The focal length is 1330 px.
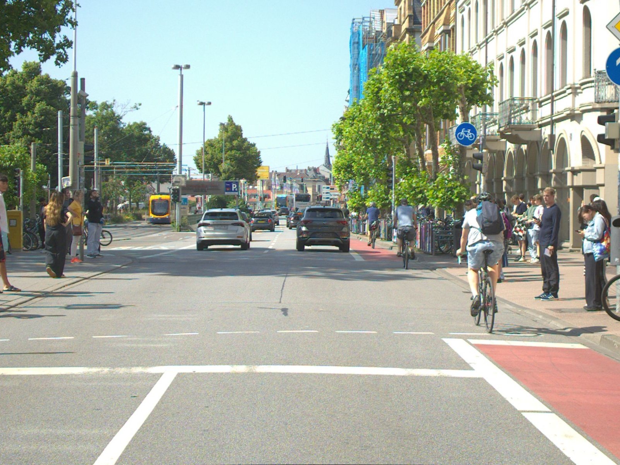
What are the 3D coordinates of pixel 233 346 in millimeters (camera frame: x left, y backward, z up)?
(789, -13717, -1171)

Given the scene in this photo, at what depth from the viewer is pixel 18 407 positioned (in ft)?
32.5

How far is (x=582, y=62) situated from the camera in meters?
42.7

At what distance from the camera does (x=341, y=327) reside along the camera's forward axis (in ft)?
52.5

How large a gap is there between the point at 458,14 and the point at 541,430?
66104 mm

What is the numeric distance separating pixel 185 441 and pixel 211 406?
1.42 meters

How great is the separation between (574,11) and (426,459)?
3802cm

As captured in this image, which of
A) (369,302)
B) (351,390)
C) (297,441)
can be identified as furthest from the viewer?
(369,302)

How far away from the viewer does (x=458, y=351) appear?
13829 millimetres

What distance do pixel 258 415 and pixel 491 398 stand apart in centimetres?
207

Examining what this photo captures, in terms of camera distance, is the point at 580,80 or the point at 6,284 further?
the point at 580,80

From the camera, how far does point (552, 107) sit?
1896 inches

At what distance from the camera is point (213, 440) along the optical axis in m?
8.57

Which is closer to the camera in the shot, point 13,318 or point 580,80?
point 13,318

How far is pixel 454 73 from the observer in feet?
145

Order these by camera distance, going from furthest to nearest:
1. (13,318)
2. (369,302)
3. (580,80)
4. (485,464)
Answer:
(580,80), (369,302), (13,318), (485,464)

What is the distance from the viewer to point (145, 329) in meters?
15.5

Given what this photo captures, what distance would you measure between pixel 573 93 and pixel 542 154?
609 centimetres

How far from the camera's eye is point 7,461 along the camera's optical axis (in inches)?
310

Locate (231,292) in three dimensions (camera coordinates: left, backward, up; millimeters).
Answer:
(1296, -21859, -980)

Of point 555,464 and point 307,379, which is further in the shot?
point 307,379

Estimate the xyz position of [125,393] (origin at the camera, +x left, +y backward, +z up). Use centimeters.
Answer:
(147, -1060, -128)

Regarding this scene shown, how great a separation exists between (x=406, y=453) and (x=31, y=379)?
456 centimetres
